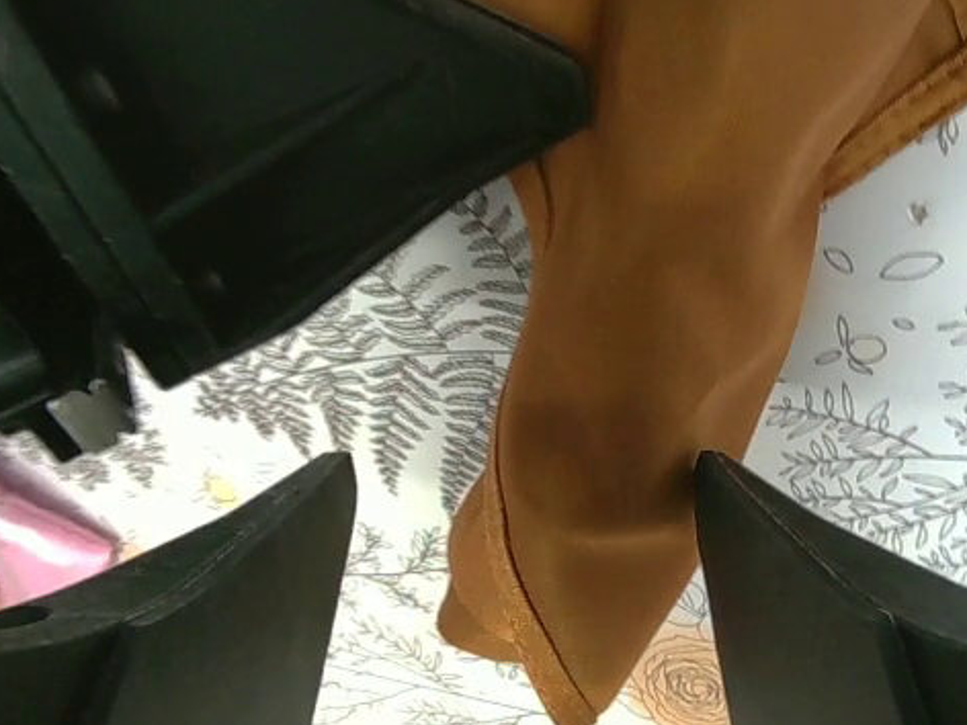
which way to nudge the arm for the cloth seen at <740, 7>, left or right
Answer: Right
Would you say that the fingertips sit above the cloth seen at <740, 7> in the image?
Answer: No
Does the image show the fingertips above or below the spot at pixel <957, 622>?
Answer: Above
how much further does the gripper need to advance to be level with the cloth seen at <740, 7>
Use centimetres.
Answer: Roughly 3.6 cm
